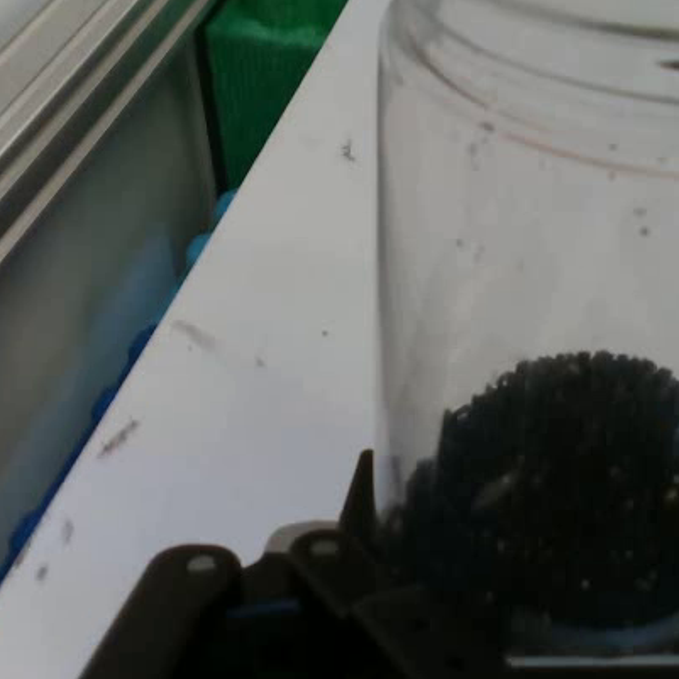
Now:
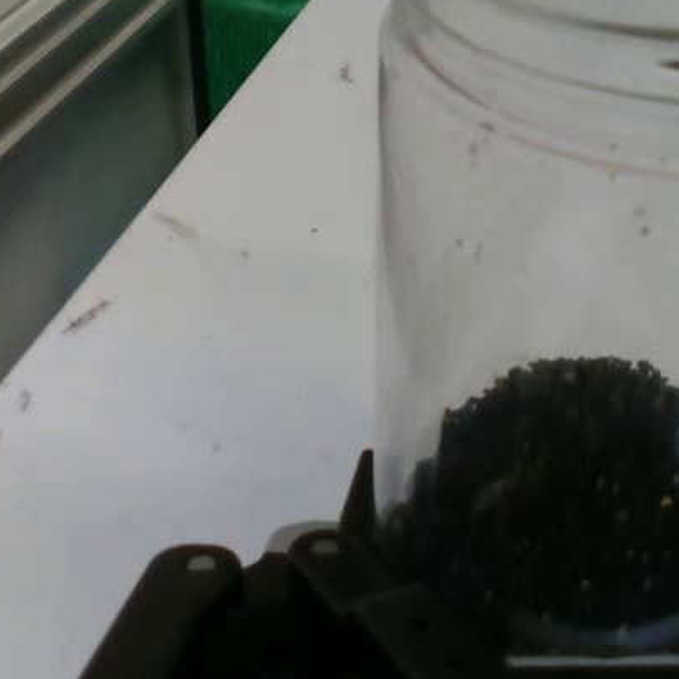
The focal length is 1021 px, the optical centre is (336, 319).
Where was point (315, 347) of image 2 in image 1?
[331, 462]
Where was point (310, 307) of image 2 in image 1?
[324, 418]
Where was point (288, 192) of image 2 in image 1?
[299, 289]
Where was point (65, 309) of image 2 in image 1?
[97, 432]
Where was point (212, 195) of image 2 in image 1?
[227, 297]
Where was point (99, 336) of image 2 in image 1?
[130, 459]
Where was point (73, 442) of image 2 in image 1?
[114, 576]
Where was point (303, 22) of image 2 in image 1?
[306, 91]
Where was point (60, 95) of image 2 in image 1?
[76, 161]
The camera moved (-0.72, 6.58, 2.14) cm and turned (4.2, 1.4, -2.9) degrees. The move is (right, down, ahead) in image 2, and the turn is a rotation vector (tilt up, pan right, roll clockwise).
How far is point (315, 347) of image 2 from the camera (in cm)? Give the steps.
Same point in image 1: (331, 462)
Lens distortion: small
Corrected for the turn = (331, 462) rotated by (-4.2, -1.4, 2.9) degrees = (297, 538)
Shift in y = 538 - 347 = 191 px
Pixels from centre = 538 - 319 = 219 px
Depth = (focal length · move down - pixels from centre · move ahead) / shift = (1021 · 6.58 - 219 · 2.14) / 191 = (6718.18 - 468.66) / 191 = 6249.52 / 191 = 32.7 cm
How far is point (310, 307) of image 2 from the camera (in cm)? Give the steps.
Same point in image 1: (324, 418)
Lens distortion: small
Corrected for the turn = (324, 418) rotated by (-4.2, -1.4, 2.9) degrees = (292, 493)
Shift in y = 493 - 307 = 186 px
Pixels from centre = 493 - 319 = 174 px
Depth = (focal length · move down - pixels from centre · move ahead) / shift = (1021 · 6.58 - 174 · 2.14) / 186 = (6718.18 - 372.36) / 186 = 6345.82 / 186 = 34.1 cm
